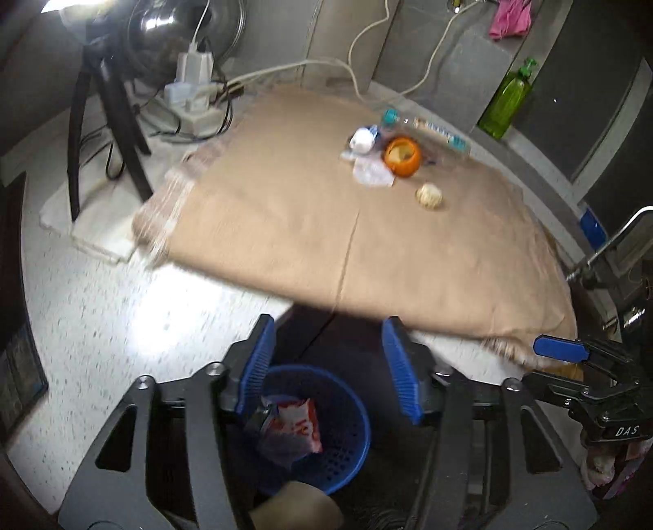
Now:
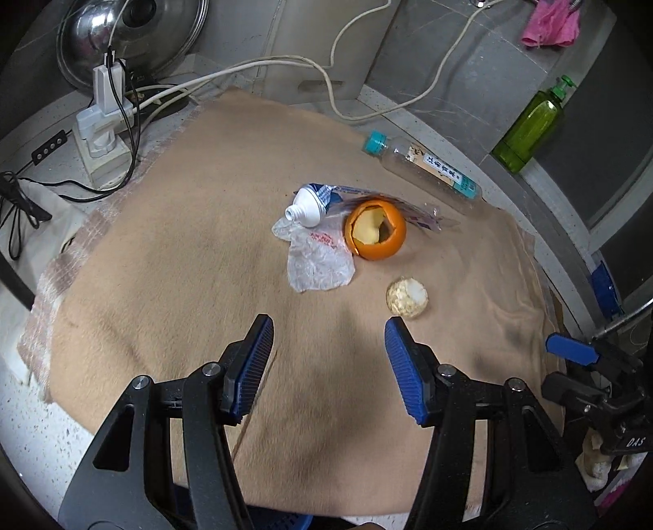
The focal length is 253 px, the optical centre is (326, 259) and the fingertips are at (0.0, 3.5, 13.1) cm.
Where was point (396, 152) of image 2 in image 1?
[405, 122]
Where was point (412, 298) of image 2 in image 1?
[432, 192]
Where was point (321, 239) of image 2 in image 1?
[371, 160]
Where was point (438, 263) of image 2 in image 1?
[445, 186]
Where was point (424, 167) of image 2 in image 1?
[426, 131]
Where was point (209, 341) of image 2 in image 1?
[317, 205]
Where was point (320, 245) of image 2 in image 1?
[371, 162]
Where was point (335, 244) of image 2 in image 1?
[379, 164]
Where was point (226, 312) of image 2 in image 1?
[324, 192]
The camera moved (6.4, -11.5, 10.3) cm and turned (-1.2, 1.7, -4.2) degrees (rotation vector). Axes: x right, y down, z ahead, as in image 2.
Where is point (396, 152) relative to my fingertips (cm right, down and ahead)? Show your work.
Same point in image 1: (405, 122)
Lens distortion: too large to triangulate
Depth by eye ≈ 30.5 cm
Right of the camera ≈ 9.2 cm
Down from the camera ≈ -14.2 cm
Offset = (right, down, depth) - fingertips = (9.2, -14.2, 30.5) - (0.0, 3.5, 13.1) = (9.2, -17.7, 17.4) cm
Between the fingers? no
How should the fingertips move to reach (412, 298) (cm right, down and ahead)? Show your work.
Same point in image 1: (432, 192)
Lens distortion: too large to triangulate
Depth by eye ≈ 20.1 cm
Right of the camera ≈ 7.2 cm
Down from the camera ≈ 3.3 cm
Offset = (right, down, depth) - fingertips = (7.2, 3.3, 20.1) - (0.0, 3.5, 13.1) = (7.2, -0.2, 7.0) cm
Between the fingers? no
